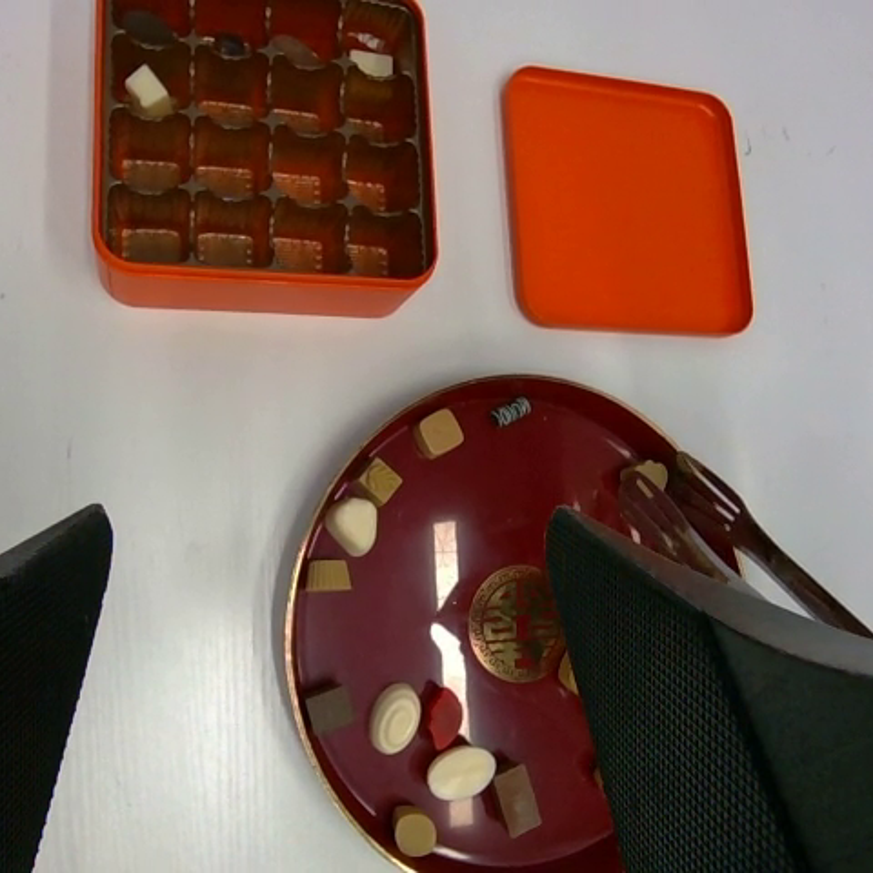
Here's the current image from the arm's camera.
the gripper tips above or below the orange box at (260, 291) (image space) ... Below
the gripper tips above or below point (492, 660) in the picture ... Above
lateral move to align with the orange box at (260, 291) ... Left: 4 centimeters
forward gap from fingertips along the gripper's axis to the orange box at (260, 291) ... 23 centimeters
